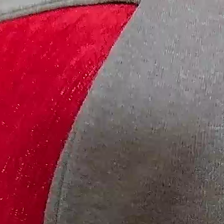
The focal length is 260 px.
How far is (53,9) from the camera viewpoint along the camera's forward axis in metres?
0.253

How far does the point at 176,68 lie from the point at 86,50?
0.235ft

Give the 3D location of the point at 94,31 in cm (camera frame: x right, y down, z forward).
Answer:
(-1.8, -6.8, 21.5)

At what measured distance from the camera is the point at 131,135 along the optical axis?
0.138m

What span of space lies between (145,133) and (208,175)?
4.0cm

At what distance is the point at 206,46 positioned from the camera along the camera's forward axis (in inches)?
6.98

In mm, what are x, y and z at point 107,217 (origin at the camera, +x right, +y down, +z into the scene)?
(-4, 48, 114)

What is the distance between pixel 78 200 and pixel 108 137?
0.037 metres

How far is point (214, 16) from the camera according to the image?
20.3 centimetres

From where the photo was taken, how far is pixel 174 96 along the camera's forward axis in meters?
0.150

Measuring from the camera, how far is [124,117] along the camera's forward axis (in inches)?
5.77

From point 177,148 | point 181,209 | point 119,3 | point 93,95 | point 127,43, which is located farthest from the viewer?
point 119,3

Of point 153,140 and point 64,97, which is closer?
point 153,140

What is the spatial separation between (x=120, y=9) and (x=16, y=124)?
139 mm

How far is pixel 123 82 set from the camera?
0.538 ft

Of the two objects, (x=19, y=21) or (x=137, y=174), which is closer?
(x=137, y=174)

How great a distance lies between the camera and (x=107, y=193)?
121 millimetres

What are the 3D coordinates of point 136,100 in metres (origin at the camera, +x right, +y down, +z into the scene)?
(0.014, -0.007, 0.153)

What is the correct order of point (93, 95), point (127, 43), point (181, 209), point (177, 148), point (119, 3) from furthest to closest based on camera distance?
point (119, 3) > point (127, 43) > point (93, 95) > point (177, 148) > point (181, 209)

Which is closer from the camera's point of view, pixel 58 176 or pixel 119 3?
pixel 58 176

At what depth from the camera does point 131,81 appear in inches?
6.43

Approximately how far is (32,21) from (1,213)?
0.598 feet

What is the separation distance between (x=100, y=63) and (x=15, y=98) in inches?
2.53
